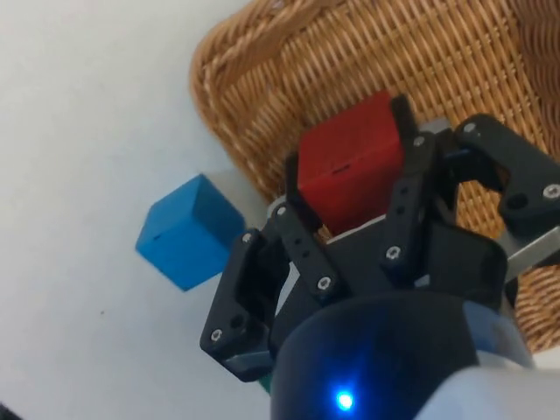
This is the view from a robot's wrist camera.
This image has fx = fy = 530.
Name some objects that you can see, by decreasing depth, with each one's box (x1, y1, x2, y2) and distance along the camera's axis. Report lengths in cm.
- blue cube: [136, 175, 245, 290]; 33.9 cm
- wicker basket: [191, 0, 560, 351]; 30.9 cm

